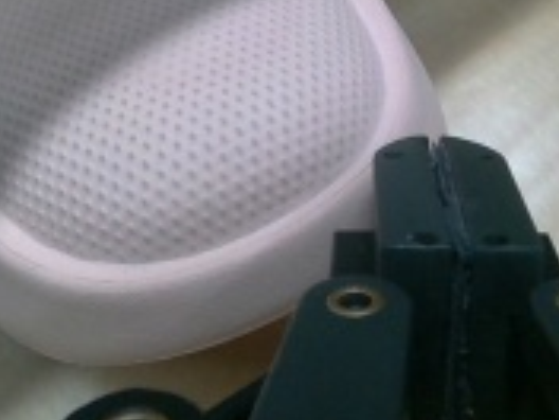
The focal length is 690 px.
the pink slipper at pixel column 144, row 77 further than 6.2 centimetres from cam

Yes.

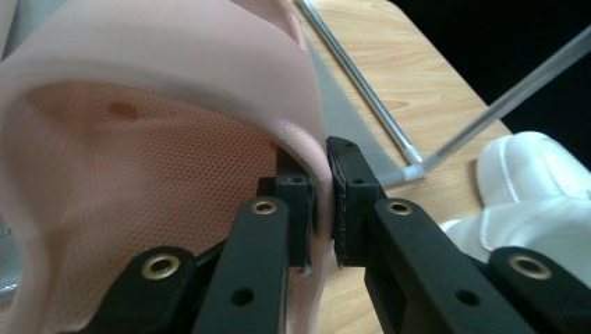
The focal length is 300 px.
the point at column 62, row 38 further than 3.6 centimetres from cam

Yes.

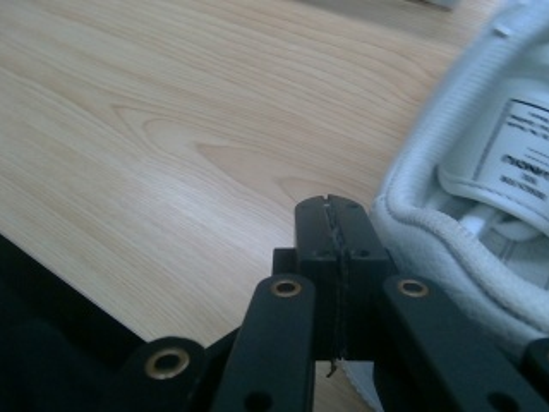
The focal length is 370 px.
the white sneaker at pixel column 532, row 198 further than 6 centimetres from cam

Yes.

